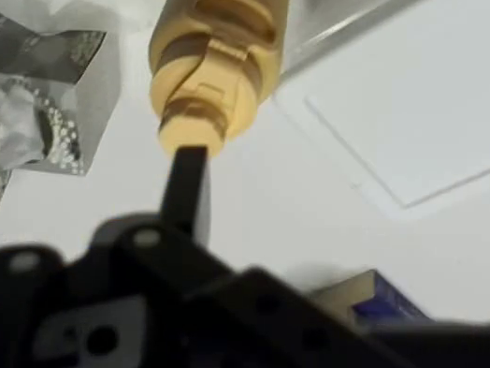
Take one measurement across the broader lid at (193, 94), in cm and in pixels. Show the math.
True span ≈ 6.6 cm
Endpoints: (152, 92), (258, 99)
Span in pixels = √((258 - 152)² + (99 - 92)²) = 106 px
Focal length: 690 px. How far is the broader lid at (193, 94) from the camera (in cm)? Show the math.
Distance from the camera = focal length · true span / span in pixels = 690 · 6.6 / 106 = 43.0 cm
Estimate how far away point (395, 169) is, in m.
0.618
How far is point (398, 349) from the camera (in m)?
0.091
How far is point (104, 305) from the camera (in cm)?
11.2
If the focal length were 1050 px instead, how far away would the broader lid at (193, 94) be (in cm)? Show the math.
Distance from the camera = focal length · true span / span in pixels = 1050 · 6.6 / 106 = 65.4 cm
